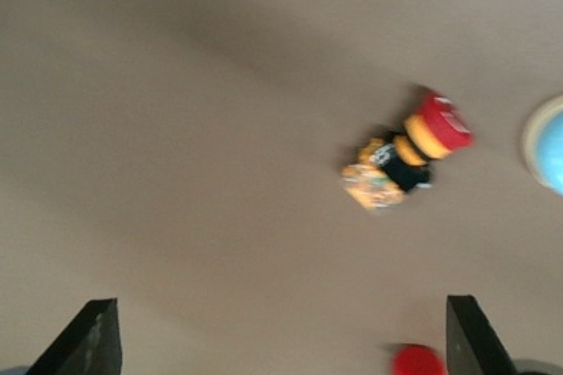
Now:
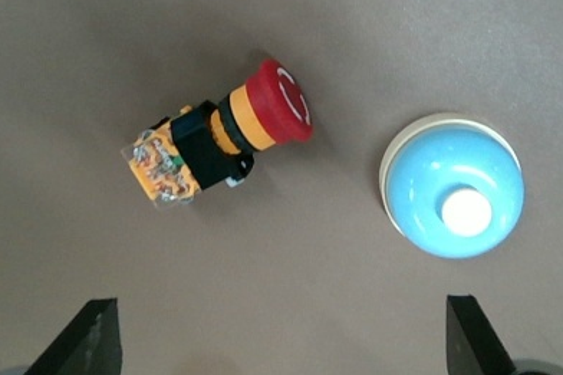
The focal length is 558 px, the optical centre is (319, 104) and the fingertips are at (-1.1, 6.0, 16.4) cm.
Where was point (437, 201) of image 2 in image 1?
out of view
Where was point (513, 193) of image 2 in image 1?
out of view
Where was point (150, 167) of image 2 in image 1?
[361, 188]
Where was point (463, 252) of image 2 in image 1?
out of view
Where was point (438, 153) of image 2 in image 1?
out of view
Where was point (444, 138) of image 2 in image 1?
out of view
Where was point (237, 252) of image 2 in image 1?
[431, 227]
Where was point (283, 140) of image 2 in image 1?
[453, 148]
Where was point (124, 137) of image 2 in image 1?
[330, 168]
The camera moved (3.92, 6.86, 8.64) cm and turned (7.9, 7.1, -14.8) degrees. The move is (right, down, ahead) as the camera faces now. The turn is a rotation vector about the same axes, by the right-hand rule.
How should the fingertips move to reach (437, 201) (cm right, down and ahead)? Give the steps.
Match in image 1: out of view, so can't triangulate
Depth ≈ 22.7 cm
Right of the camera = (x - centre x) · depth / focal length = (437 - 319) · 22.7 / 558 = 4.8 cm
Down from the camera = (y - centre y) · depth / focal length = (201 - 104) · 22.7 / 558 = 3.9 cm
Offset = (right, down, depth) - fingertips = (4.8, 3.9, 22.7) - (-1.1, 6.0, 16.4) = (5.9, -2.1, 6.3) cm
Would the fingertips close on that exact spot? no
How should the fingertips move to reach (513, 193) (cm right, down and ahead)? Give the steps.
Match in image 1: out of view, so can't triangulate
Depth ≈ 23.1 cm
Right of the camera = (x - centre x) · depth / focal length = (513 - 319) · 23.1 / 558 = 8.0 cm
Down from the camera = (y - centre y) · depth / focal length = (193 - 104) · 23.1 / 558 = 3.7 cm
Offset = (right, down, depth) - fingertips = (8.0, 3.7, 23.1) - (-1.1, 6.0, 16.4) = (9.1, -2.3, 6.7) cm
Would the fingertips close on that exact spot? no
